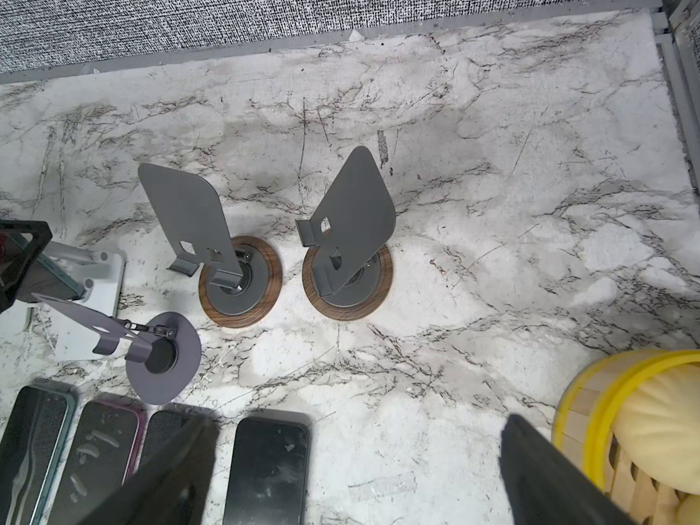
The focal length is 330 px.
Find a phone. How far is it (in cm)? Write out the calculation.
Position in the image: (270, 446)
Opposite edges: (228, 485), (304, 495)
Apparent size = sqrt((304 - 228)**2 + (495 - 485)**2) = 77 px
Physical size ~ 7.1 cm
Distance = focal length * physical size / apparent size = 330 * 7.1 / 77 = 30.4 cm
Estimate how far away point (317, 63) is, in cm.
43.4
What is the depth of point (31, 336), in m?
0.393
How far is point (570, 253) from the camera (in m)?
0.315
